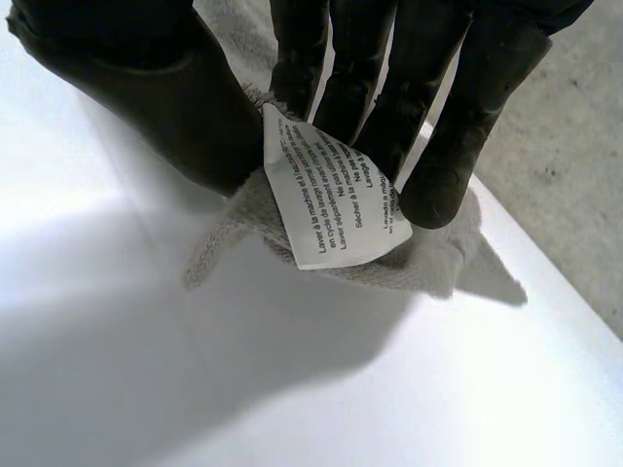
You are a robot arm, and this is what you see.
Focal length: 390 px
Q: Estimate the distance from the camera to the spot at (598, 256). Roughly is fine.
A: ~20 inches
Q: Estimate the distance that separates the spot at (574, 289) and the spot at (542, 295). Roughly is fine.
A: ~6 inches
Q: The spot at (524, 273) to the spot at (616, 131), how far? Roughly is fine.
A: ~9 inches
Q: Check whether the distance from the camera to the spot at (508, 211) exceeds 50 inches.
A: no
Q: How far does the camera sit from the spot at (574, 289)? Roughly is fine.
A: ~20 inches
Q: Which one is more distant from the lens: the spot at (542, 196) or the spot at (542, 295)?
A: the spot at (542, 196)
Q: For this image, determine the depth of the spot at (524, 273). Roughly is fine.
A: ~17 inches
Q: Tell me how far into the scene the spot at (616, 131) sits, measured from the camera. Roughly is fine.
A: ~19 inches
